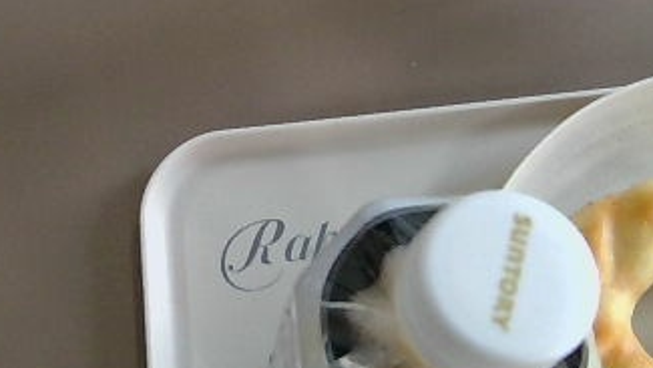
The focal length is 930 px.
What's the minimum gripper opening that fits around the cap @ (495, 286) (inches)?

The true width of the cap @ (495, 286) is 1.5in.

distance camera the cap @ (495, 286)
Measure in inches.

Along the camera's viewing axis, the cap @ (495, 286) is 6.9in out.

